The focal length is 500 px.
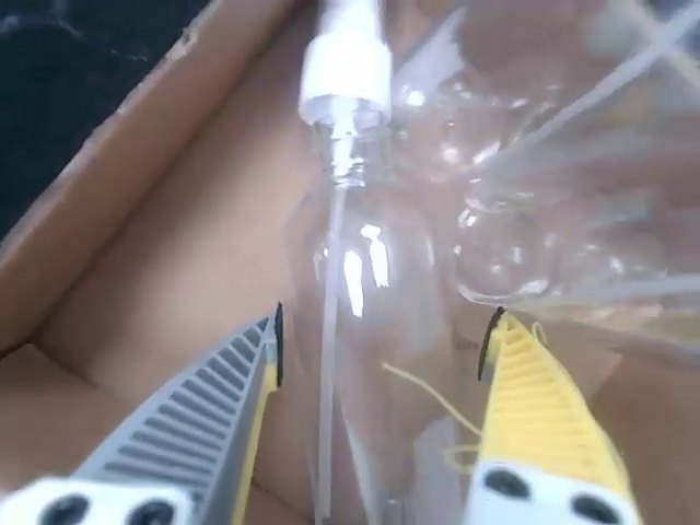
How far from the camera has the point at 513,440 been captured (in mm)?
86

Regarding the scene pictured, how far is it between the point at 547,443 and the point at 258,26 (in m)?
0.110

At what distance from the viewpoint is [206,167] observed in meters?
0.138

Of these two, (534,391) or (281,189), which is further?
(281,189)

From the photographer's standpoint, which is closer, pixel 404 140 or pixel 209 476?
pixel 209 476

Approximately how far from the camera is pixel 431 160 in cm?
15.0

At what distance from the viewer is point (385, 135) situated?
0.450ft

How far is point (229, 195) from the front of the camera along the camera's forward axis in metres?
0.140

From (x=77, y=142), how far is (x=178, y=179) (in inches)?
1.09

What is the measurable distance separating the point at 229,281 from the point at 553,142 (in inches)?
4.23

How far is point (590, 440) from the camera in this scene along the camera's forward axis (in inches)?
3.32

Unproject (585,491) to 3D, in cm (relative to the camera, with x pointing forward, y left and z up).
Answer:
(7.2, -3.6, -3.4)

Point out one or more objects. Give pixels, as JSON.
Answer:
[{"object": "capped bottle", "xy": [366, 246]}]

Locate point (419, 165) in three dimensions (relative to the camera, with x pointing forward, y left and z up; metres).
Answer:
(0.149, -0.025, 0.027)

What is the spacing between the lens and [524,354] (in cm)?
11.1

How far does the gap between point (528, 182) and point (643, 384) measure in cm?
6.9

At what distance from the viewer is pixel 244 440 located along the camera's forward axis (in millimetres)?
95

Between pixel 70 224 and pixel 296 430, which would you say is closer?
pixel 70 224
